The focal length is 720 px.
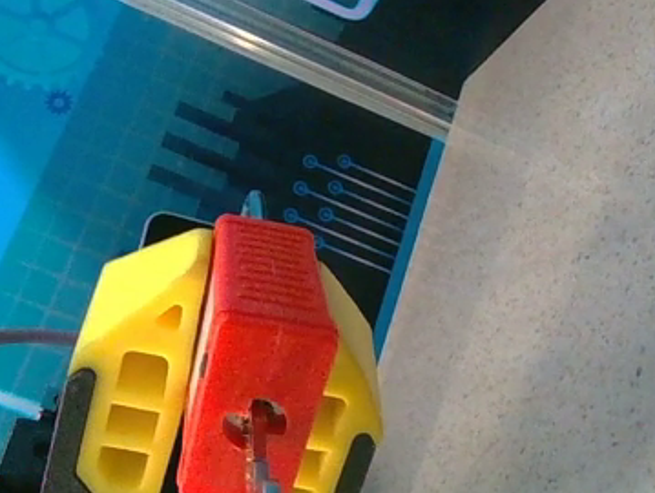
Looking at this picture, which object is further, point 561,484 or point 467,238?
point 467,238

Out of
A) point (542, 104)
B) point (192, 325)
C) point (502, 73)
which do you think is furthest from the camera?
point (502, 73)

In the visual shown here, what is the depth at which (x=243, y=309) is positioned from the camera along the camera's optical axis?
112 millimetres

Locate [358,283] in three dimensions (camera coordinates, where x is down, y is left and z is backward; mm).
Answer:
(45, -35, -848)

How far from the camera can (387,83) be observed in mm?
893

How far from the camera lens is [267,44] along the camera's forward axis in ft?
2.836

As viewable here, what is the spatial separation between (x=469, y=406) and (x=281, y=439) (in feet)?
1.369

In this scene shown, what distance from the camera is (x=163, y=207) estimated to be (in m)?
0.802

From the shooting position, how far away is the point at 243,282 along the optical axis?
0.121 meters

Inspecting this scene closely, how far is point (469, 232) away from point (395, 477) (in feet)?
0.736

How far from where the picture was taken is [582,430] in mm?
386

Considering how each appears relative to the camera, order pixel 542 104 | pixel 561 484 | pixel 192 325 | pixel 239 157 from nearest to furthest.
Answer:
1. pixel 192 325
2. pixel 561 484
3. pixel 542 104
4. pixel 239 157

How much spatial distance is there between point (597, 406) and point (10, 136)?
2.169 ft

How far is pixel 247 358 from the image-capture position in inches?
4.47

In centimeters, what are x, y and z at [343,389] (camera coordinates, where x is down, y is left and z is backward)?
(3.0, -0.3, -15.0)

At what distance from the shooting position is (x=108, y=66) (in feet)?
2.716

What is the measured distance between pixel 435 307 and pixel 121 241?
351mm

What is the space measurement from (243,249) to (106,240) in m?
0.678

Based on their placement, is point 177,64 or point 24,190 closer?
point 24,190

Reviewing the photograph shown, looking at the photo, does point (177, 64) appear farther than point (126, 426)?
Yes

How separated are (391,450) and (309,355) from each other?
1.730 feet

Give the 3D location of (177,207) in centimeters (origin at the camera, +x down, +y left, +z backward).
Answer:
(-4.4, 17.1, -80.7)

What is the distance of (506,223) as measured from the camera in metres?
0.590
